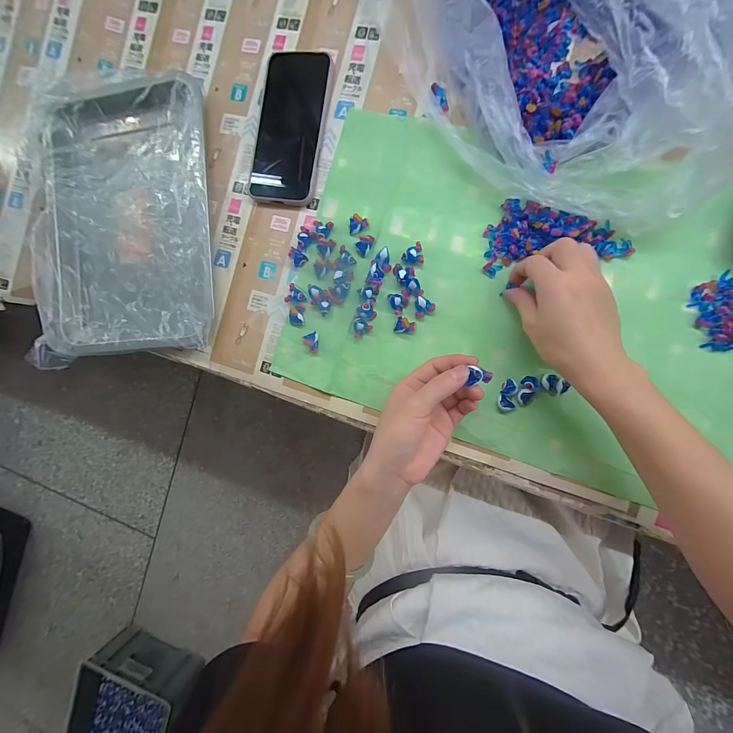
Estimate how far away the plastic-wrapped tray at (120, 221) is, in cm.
37.3
